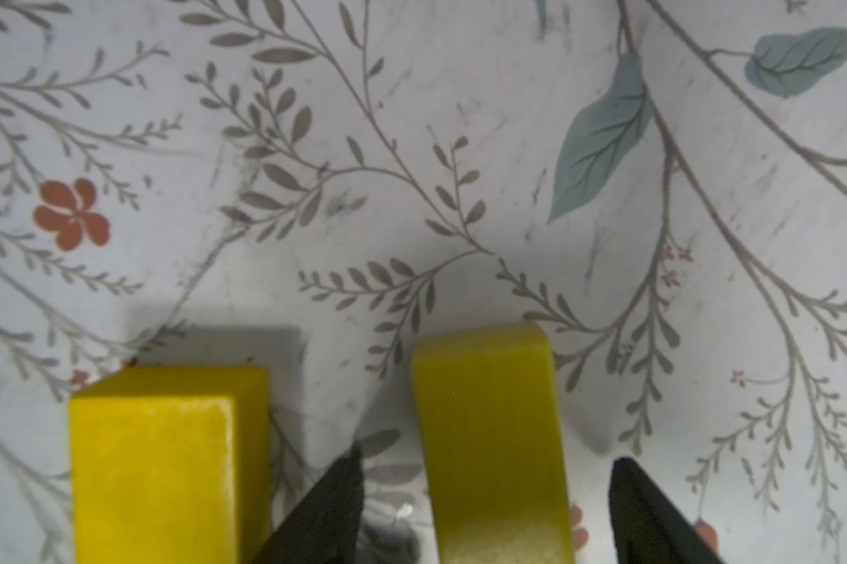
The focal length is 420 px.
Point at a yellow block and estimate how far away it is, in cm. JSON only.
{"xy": [480, 375], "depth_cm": 8.4}
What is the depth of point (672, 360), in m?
0.104
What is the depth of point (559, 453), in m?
0.085
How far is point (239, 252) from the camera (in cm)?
9.1
